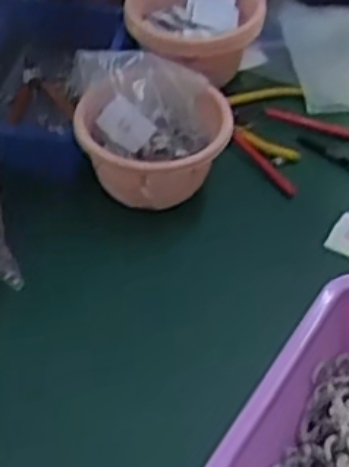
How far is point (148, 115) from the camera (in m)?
0.805
